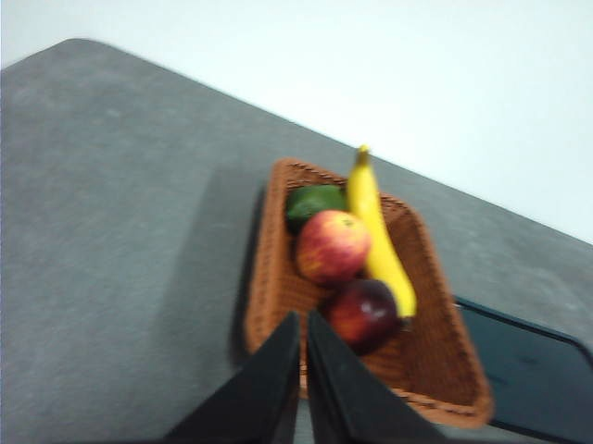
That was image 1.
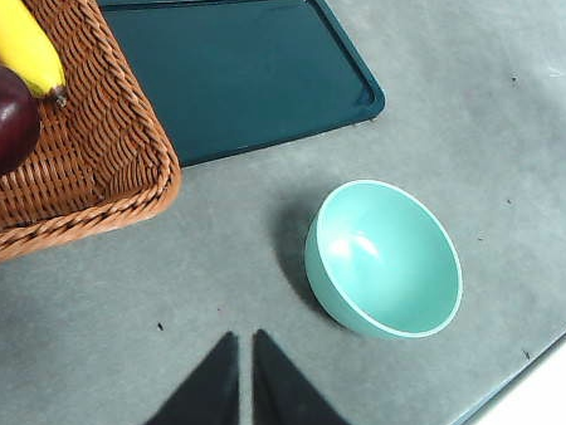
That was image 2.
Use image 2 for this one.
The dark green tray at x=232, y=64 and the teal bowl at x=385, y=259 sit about 214 mm from each other.
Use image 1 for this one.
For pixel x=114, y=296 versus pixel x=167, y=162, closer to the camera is pixel x=114, y=296.
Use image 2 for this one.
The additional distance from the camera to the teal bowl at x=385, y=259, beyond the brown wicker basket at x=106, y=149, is 93 mm.
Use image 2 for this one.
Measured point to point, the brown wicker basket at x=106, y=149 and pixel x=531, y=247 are 419 mm apart.
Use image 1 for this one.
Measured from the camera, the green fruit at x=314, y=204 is 438 mm away.
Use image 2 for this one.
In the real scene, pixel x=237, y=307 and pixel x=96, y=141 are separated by 149 mm, point to point.
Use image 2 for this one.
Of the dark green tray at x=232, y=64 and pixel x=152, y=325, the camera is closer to pixel x=152, y=325.
